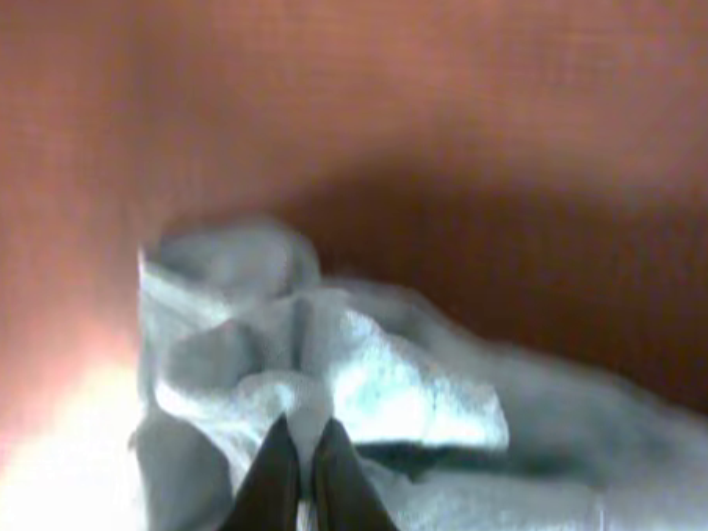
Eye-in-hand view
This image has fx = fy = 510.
- Can you tell how far the surface at 650,28 is from the camera, in m?
- I'd say 0.164 m.
- How far off is the surface at 683,190 from whoever took this picture, in m?
- About 0.174 m.
- Tell me the distance from the viewpoint to the surface at 649,229. (Unit: m)
- 0.179 m or so.
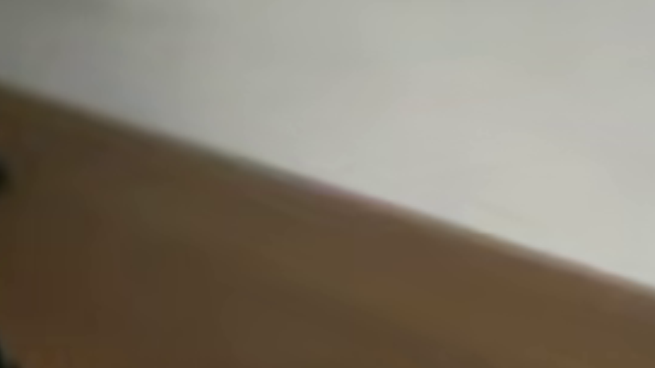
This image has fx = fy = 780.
- Can you tell how far the surface at 251,20 is from the camera, in m?
- I'd say 0.742 m.
- How far off is the surface at 140,289 from whoever took this picture, in m?
- About 0.607 m.
- Tell me the distance from the viewpoint to the surface at 222,323. (Unit: m)
- 0.576 m or so.
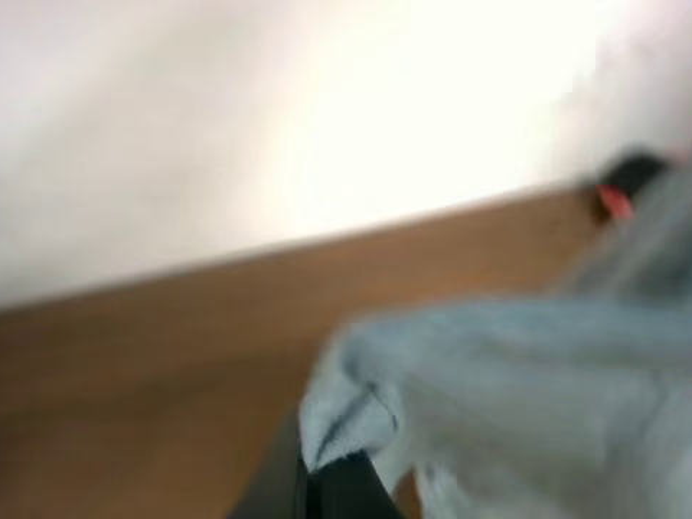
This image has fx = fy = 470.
- Can you tell how far the surface at 611,152 is from the camera, in m?
- I'd say 0.640 m.
- How far off is the surface at 392,123 from whoever took this picture, in m?
- About 0.518 m.
- Tell me the distance from the viewpoint to the surface at 101,38. (Unit: m)
- 0.384 m or so.
